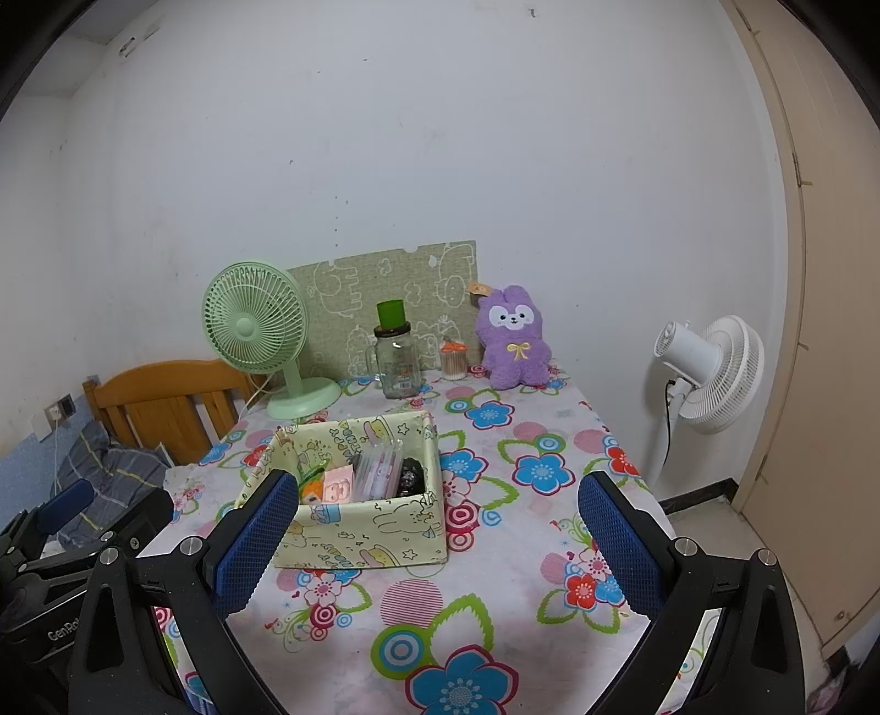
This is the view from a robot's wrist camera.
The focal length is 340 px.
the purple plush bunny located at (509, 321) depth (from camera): 64.4 centimeters
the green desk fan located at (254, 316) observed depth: 51.3 centimeters
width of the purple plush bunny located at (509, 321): 11.9 centimeters
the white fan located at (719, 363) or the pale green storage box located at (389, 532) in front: The pale green storage box
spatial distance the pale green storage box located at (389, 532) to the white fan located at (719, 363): 73.6 centimeters
